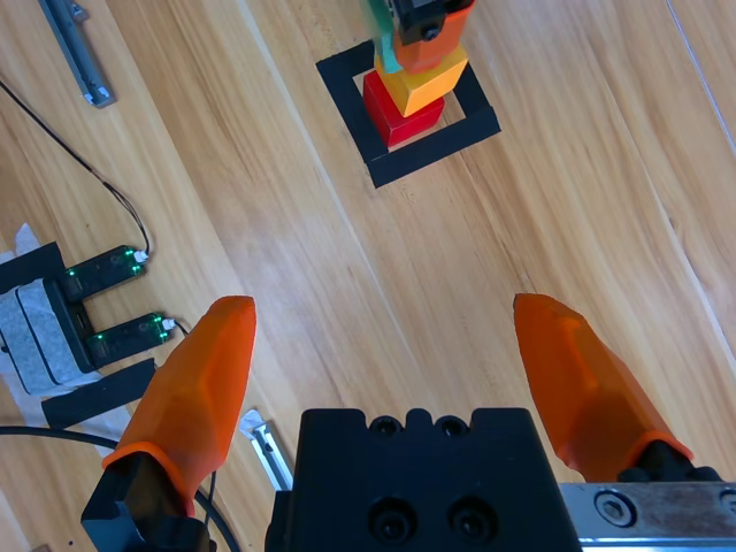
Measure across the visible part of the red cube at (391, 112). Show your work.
Real span ≈ 4.9 cm
Edge pixels: (364, 102), (429, 127)
Span in the image = √((429 − 364)² + (127 − 102)²) = 70 px
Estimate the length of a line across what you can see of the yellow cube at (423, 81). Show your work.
Real span ≈ 4.4 cm
Edge pixels: (386, 87), (459, 77)
Span in the image = √((459 − 386)² + (87 − 77)²) = 74 px
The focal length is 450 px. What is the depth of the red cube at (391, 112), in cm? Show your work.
Distance = focal length × real span ÷ span in the image = 450 × 4.9 ÷ 70 = 31.5 cm
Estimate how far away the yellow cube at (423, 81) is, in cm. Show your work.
Distance = focal length × real span ÷ span in the image = 450 × 4.4 ÷ 74 = 26.8 cm
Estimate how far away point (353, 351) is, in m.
0.33
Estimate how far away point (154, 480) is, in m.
0.08
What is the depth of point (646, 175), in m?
0.33
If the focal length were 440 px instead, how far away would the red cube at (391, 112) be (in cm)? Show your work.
Distance = focal length × real span ÷ span in the image = 440 × 4.9 ÷ 70 = 30.8 cm
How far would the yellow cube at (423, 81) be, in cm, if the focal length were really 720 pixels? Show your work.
Distance = focal length × real span ÷ span in the image = 720 × 4.4 ÷ 74 = 42.8 cm
